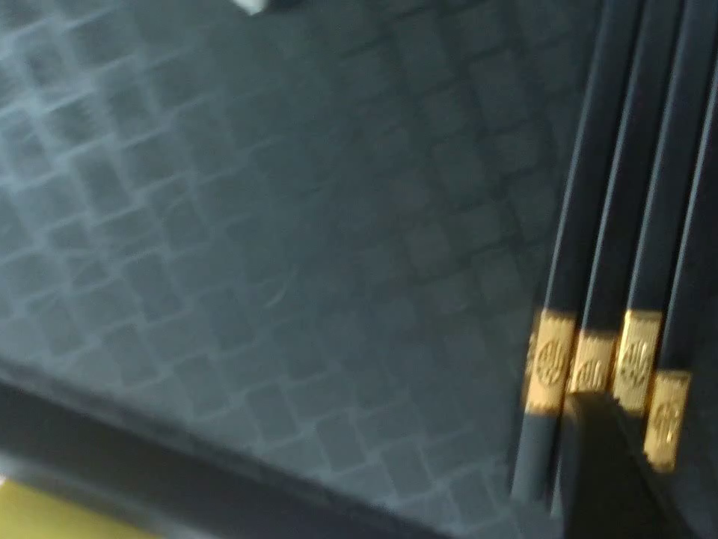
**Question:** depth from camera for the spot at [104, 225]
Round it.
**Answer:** 15 cm

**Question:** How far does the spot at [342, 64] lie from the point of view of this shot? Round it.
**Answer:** 14 cm

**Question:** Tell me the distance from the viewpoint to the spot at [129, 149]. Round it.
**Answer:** 15 cm

